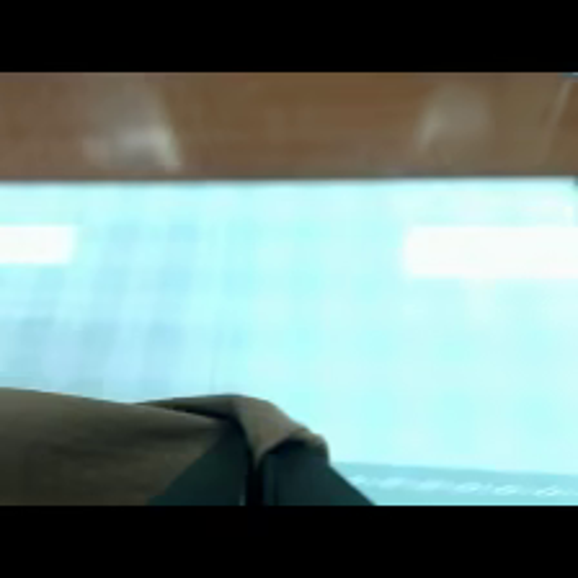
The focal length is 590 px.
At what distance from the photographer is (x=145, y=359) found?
2.160ft

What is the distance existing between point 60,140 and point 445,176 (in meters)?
0.488

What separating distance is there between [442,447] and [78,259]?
0.483 meters

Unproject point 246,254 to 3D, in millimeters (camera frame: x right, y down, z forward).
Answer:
(-6, -82, 723)

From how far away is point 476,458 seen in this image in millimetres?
566

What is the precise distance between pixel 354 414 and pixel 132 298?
0.295m

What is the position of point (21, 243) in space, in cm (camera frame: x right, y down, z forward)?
(-29.5, -10.0, 76.4)

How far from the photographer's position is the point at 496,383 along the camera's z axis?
0.606 meters

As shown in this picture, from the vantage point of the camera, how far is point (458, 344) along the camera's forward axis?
2.073 ft

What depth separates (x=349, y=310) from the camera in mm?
669

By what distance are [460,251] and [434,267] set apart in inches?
1.48

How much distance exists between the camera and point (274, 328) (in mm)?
667

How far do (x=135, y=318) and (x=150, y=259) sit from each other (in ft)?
0.283

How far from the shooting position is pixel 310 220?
739 millimetres

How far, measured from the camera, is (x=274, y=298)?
689mm

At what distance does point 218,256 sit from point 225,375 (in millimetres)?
163

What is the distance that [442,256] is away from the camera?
687 mm

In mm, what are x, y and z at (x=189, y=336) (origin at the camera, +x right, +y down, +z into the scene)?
(-69, 18, 670)
